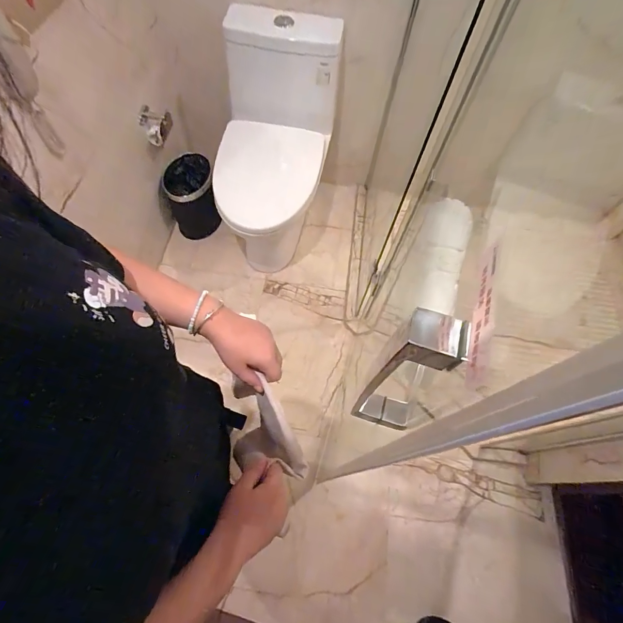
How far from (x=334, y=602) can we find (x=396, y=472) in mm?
446

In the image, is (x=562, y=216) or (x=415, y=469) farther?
(x=562, y=216)

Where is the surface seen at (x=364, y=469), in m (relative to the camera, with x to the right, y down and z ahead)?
(0.190, 0.572, 1.306)

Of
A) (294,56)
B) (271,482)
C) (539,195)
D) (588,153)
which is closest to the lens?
(271,482)

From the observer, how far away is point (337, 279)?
68.19 inches

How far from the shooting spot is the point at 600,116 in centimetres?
138.8

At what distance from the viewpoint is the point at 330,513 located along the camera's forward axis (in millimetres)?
1256

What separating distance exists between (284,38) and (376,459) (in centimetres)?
154.4

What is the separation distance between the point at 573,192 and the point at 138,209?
204.3cm

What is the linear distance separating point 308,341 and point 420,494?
723 millimetres

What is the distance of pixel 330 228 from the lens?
188.5 centimetres

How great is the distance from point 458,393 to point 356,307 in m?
0.548

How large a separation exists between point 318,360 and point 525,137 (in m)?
1.318

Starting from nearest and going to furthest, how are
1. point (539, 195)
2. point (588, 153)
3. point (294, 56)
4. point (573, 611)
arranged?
point (573, 611), point (294, 56), point (588, 153), point (539, 195)

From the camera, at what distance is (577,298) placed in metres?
1.764

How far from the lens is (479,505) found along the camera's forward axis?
130.5 cm

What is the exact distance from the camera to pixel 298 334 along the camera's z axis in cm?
160.0

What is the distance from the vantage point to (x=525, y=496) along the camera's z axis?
1.293 meters

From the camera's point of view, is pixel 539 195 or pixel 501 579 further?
pixel 539 195

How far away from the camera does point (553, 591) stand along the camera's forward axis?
3.572 ft

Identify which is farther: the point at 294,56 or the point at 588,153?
the point at 588,153

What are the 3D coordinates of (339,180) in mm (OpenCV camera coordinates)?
(171, -788, 2180)

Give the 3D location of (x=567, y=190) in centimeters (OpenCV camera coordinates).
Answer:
(118.4, -56.0, 167.4)
